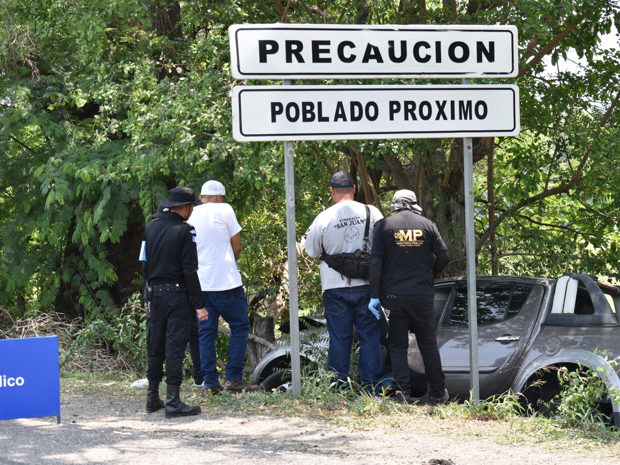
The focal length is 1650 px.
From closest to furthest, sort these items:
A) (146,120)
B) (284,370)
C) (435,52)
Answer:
1. (435,52)
2. (284,370)
3. (146,120)

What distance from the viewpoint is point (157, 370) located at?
12.8 m

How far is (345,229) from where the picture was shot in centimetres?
1408

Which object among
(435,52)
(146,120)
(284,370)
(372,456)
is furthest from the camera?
(146,120)

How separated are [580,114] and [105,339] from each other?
6337 mm

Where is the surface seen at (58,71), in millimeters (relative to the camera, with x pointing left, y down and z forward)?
(3560, -2277, 23349)

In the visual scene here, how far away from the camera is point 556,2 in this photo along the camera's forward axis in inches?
722

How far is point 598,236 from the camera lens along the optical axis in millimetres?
22104

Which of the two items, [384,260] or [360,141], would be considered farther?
[360,141]

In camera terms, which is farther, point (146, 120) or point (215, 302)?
point (146, 120)

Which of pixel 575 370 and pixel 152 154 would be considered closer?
pixel 575 370

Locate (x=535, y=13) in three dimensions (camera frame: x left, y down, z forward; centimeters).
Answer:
(-243, -236, 1773)

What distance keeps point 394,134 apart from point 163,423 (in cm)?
284

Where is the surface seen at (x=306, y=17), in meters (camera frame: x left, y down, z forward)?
(0.05, -2.90, 22.21)

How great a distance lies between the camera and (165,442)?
10.8 m

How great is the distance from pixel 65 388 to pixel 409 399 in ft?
12.2

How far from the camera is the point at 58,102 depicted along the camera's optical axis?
880 inches

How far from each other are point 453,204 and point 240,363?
7.60 metres

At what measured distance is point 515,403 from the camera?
1241 cm

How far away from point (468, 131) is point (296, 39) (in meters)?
1.51

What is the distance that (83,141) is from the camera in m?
22.2

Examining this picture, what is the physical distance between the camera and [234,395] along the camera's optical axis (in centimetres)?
1406

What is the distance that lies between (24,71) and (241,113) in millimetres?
11067
